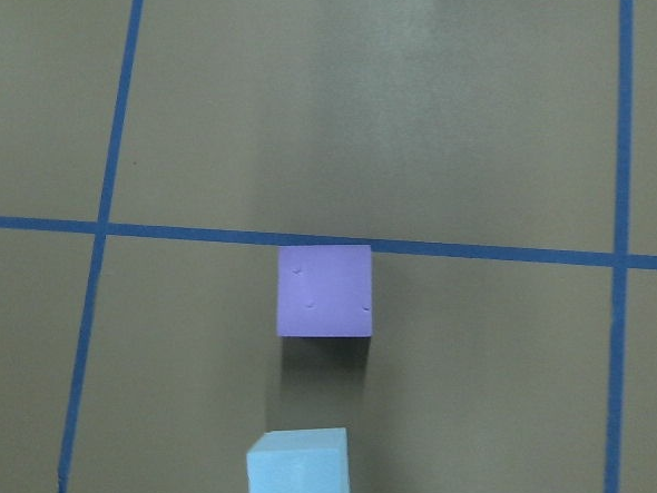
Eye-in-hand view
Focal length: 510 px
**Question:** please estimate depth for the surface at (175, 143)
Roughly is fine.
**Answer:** ~17 inches.

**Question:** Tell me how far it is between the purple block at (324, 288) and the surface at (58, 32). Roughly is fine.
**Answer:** ~13 inches.

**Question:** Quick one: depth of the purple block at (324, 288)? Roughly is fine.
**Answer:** ~14 inches.

